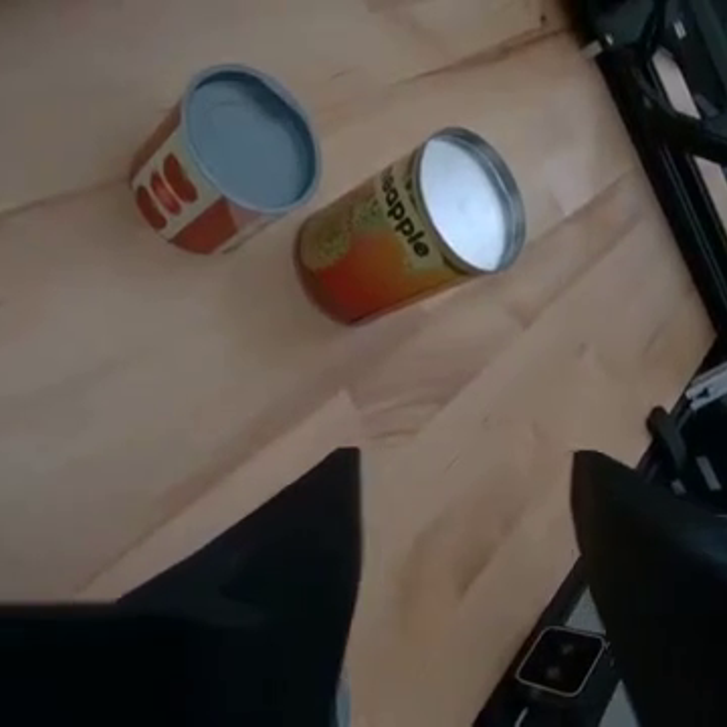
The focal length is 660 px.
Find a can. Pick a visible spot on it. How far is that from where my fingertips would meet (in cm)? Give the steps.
Where the fingertips would meet: at (476, 484), depth ≈ 11.0 cm
Can: at (225, 164), depth ≈ 26.3 cm
Forward = object depth - fingertip depth = 26.3 - 11.0 = 15.3 cm
Right of the fingertips ≈ -8.7 cm
Down from the fingertips ≈ -10.2 cm
Total distance = √(forward² + right² + down²) = √(15.3² + (-8.7)² + (-10.2)²) = 20.3 cm
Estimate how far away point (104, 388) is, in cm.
26.6
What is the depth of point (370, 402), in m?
0.356
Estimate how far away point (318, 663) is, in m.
0.076
